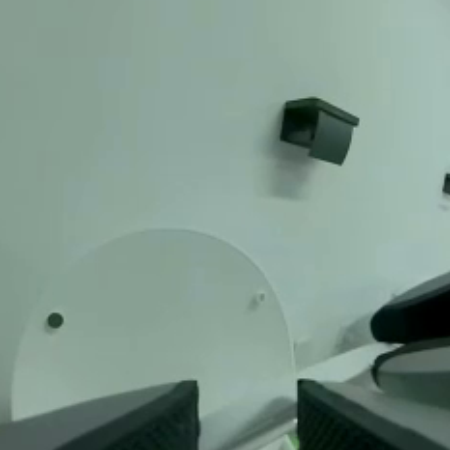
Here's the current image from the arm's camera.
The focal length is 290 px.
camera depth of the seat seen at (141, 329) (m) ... 0.312
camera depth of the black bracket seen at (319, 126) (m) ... 0.627
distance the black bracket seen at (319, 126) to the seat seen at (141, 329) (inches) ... 21.9
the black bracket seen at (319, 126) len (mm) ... 183
